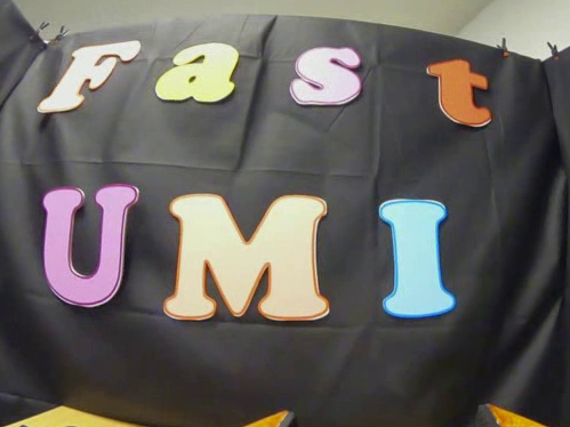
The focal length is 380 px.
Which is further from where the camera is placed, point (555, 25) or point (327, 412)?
point (555, 25)

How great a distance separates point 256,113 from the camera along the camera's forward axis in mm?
826

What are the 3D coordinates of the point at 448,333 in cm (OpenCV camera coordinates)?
(33.6, 29.0, 67.2)

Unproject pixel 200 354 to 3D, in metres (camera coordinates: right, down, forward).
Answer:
(-0.187, 0.312, 0.680)

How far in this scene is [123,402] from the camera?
0.673m

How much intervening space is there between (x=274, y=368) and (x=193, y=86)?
2.439ft

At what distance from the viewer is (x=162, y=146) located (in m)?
0.800

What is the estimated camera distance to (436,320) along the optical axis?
0.682m

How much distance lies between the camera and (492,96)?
2.841 feet

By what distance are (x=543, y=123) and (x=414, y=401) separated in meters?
0.926

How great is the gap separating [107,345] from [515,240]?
3.211ft

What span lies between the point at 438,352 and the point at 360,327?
0.600ft

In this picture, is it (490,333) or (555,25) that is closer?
(490,333)

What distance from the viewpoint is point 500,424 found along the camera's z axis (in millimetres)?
97

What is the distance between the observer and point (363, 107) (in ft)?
2.715

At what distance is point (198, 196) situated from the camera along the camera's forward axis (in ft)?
2.502

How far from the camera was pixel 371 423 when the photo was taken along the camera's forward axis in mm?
632

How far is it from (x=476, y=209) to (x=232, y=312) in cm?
59.8

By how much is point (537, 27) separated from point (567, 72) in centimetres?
49.0

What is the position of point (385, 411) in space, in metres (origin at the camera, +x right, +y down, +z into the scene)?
(0.187, 0.471, 0.638)
